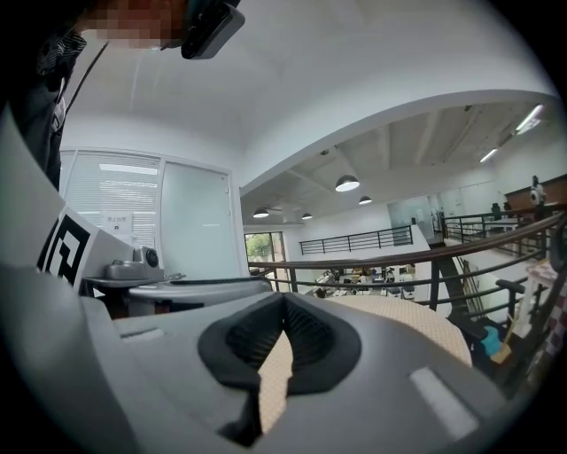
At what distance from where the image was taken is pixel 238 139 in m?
2.239

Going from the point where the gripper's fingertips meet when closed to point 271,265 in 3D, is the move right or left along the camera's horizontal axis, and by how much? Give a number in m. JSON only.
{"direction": "left", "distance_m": 0.168}

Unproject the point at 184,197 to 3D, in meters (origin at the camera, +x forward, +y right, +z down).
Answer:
(1.474, -1.294, -0.370)

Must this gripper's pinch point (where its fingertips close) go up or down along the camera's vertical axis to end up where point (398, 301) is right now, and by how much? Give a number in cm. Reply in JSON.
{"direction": "down", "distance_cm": 43.2}

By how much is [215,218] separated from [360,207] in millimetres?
7380

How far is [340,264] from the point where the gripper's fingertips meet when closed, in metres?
1.221

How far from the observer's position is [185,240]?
1427mm

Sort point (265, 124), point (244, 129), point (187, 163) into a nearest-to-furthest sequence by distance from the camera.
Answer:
point (187, 163), point (265, 124), point (244, 129)

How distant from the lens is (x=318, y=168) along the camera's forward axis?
4763 millimetres

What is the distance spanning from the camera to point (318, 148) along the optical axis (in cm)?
138.1

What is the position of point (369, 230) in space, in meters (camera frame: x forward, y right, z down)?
(6.508, 4.640, 0.237)

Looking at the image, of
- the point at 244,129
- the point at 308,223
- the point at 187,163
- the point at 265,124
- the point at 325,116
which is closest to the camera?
the point at 325,116

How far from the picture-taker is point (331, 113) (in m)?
1.148

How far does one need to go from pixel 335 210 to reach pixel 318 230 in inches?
68.36

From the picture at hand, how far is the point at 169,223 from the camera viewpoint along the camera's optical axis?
1300 mm

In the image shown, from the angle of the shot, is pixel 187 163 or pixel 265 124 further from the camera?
pixel 265 124

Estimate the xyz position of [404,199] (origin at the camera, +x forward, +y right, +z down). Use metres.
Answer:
(5.444, 6.209, -1.381)

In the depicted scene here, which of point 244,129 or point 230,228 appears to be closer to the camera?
point 230,228

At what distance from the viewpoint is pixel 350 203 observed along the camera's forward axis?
6.865 metres

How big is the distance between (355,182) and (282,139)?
184.2 centimetres

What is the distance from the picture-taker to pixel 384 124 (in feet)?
3.145

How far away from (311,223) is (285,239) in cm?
206.5

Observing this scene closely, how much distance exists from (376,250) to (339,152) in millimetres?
5351

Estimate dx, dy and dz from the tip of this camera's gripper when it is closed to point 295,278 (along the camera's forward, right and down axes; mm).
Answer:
(1467, 143, 603)

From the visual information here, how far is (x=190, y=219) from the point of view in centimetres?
150.5

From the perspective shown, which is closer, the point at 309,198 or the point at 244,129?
the point at 244,129

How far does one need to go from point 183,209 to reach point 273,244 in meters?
6.499
